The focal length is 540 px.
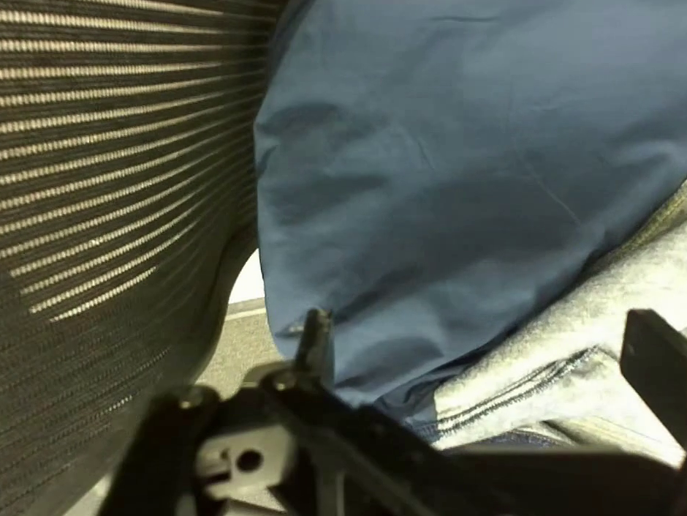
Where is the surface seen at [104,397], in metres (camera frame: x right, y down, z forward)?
(-0.126, 0.074, 0.291)

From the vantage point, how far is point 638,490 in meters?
0.08

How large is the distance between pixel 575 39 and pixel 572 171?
0.241ft

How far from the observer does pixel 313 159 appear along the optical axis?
330mm

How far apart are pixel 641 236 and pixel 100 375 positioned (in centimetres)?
31.1

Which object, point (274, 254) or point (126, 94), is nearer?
point (126, 94)

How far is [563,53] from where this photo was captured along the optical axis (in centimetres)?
29.9

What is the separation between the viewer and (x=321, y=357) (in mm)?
129

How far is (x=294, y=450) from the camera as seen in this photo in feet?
0.37

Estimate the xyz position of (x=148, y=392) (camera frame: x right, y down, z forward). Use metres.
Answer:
(-0.111, 0.077, 0.312)

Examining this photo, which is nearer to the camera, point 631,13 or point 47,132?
point 47,132

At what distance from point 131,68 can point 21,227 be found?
3.67 inches

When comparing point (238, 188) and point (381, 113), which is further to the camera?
point (238, 188)

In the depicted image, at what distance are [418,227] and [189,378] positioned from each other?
169 millimetres

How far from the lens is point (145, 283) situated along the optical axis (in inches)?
12.21

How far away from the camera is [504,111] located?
31.2 centimetres

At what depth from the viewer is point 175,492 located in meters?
0.09

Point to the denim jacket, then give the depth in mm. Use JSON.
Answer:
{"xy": [653, 276], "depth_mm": 292}
